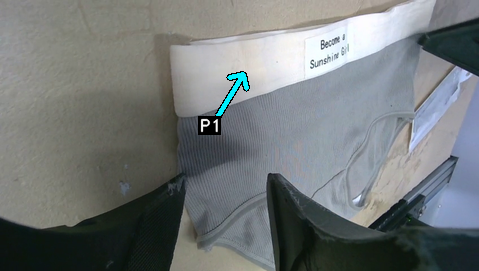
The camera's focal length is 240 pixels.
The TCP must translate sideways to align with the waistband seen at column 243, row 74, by 0.8 centimetres to the right.
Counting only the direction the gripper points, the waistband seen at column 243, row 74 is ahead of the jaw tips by 5.1 centimetres.
